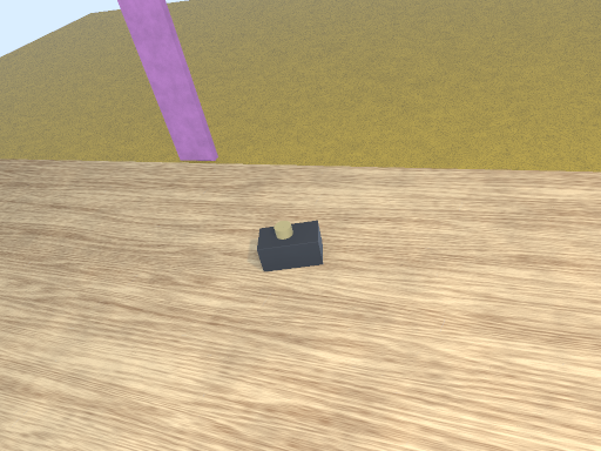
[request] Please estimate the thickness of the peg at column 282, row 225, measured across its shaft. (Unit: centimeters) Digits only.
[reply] 2.1
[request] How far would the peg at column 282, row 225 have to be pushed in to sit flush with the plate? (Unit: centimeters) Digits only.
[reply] 1.3
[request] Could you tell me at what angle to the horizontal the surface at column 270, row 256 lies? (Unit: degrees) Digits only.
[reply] 90
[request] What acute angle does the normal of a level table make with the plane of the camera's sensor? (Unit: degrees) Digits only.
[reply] 37
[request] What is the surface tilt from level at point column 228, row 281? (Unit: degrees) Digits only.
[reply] 0
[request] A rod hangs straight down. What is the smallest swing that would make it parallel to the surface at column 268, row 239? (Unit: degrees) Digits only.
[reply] 89
